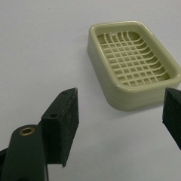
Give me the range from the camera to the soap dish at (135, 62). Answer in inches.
Around 8.0 inches
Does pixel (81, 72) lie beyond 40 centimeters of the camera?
No
